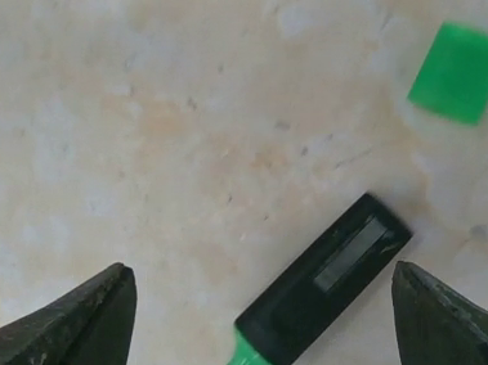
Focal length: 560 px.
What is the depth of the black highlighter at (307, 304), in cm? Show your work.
Actual size ≈ 2.6 cm
Edges: (279, 276), (329, 326)
Size in the image = √((329 − 279)² + (326 − 276)²) = 71 px
Distance = focal length × actual size / size in the image = 560 × 2.6 / 71 = 20.5 cm
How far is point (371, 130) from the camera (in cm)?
21.5
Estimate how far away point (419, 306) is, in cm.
12.4
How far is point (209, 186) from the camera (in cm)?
22.9
